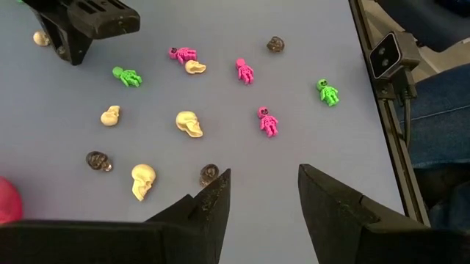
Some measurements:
<question>Tell me: the cream skull at (x=144, y=175) or the pink skeleton at (x=268, y=122), which is nearer the camera? Answer in a sentence.</question>
<answer>The cream skull is nearer the lens.</answer>
<question>How wide must the gripper open to fit around the cream skull at (x=144, y=175)? Tell me briefly.</question>
<answer>The cream skull at (x=144, y=175): about 2.2cm.</answer>
